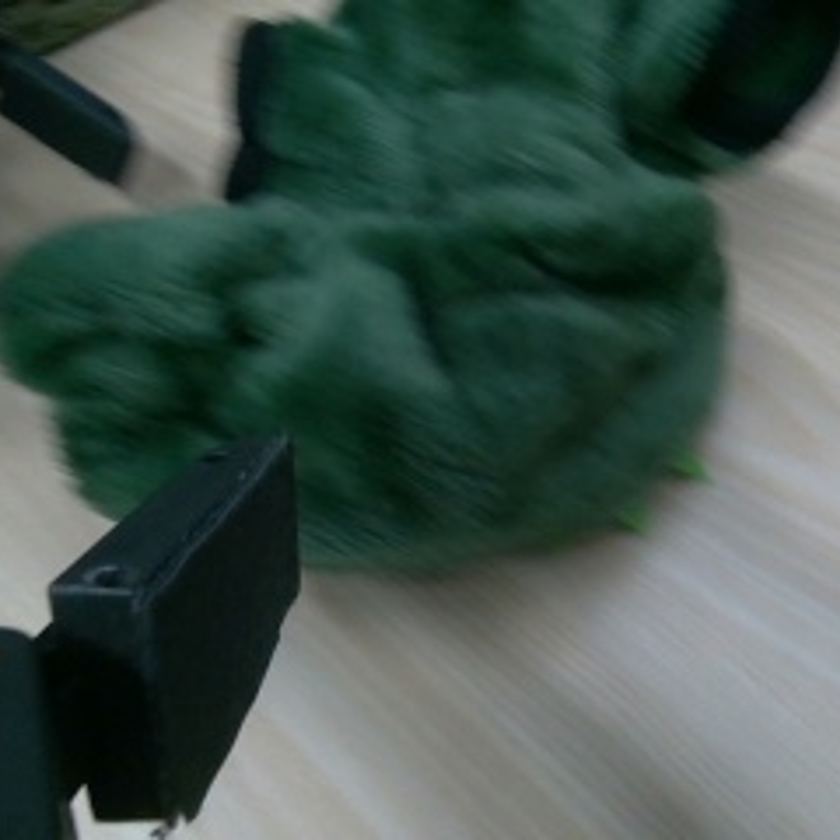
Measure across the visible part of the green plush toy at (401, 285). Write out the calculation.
Actual size: about 14.2 cm
Edges: (8, 285), (722, 285)
Apparent size = 722 - 8 = 714 px
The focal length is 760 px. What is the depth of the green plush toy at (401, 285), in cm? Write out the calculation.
Depth = focal length * actual size / apparent size = 760 * 14.2 / 714 = 15.1 cm
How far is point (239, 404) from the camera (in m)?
0.14
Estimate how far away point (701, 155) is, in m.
0.18
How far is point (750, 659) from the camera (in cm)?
16.5
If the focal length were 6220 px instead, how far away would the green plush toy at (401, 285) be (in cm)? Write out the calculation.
Depth = focal length * actual size / apparent size = 6220 * 14.2 / 714 = 123.7 cm
